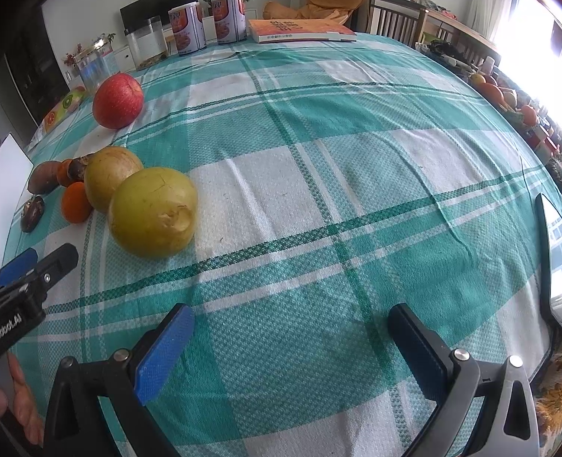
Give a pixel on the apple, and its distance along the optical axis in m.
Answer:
[118, 101], 0.170 m

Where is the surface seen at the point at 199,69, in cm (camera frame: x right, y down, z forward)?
(-12.8, -24.6, 27.5)

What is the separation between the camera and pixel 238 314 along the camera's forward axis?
0.355 feet

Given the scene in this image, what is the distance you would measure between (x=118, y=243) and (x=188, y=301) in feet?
0.165

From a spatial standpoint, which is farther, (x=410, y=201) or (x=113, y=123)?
(x=113, y=123)

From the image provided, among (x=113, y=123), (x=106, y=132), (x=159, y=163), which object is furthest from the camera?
(x=106, y=132)

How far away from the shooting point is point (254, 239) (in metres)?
0.128

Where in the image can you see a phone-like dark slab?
(556, 266)

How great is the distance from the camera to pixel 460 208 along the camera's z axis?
135 mm

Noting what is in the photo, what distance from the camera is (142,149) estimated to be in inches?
7.07

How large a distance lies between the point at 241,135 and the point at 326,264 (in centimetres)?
12.6

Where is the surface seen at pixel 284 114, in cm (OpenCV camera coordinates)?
(0.3, -10.4, 19.0)

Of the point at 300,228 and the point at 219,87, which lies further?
the point at 219,87

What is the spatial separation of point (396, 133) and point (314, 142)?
0.081m

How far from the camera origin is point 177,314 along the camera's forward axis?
9.1cm

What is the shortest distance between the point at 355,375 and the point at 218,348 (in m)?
0.069

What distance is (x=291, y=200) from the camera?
5.59 inches

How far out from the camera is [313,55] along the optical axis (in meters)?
0.279

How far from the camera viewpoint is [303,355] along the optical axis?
3.80 inches
